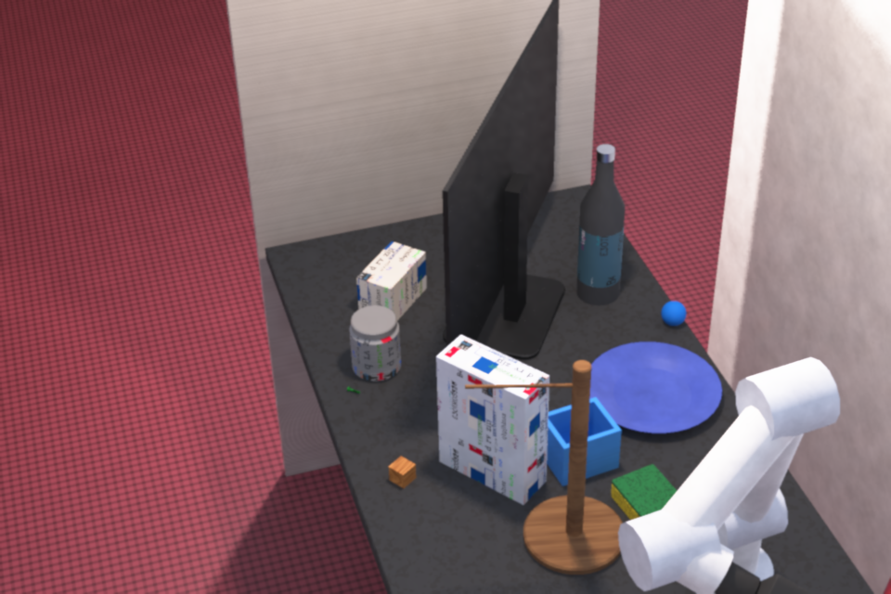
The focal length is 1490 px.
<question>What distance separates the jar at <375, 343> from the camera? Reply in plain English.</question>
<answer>Relative to the camera, the jar at <375, 343> sits at a depth of 2.41 m.</answer>
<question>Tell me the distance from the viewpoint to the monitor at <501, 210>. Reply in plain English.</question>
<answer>From the lens, the monitor at <501, 210> is about 2.41 m away.</answer>
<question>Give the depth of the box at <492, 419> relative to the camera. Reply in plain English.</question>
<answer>Relative to the camera, the box at <492, 419> sits at a depth of 2.18 m.</answer>
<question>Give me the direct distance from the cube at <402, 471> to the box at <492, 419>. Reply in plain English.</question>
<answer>Measured in 3D, the distance from the cube at <402, 471> to the box at <492, 419> is 0.18 m.</answer>
